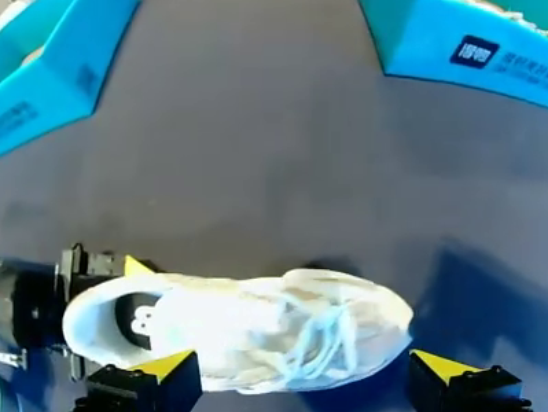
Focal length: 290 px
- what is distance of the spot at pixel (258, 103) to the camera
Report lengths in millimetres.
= 328
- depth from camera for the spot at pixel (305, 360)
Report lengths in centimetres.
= 17.2
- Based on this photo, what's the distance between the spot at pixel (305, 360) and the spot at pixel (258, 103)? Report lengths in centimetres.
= 27.6
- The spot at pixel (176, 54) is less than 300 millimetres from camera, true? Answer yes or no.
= No
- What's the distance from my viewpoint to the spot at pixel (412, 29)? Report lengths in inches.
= 9.7
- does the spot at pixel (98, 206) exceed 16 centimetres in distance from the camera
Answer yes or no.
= Yes
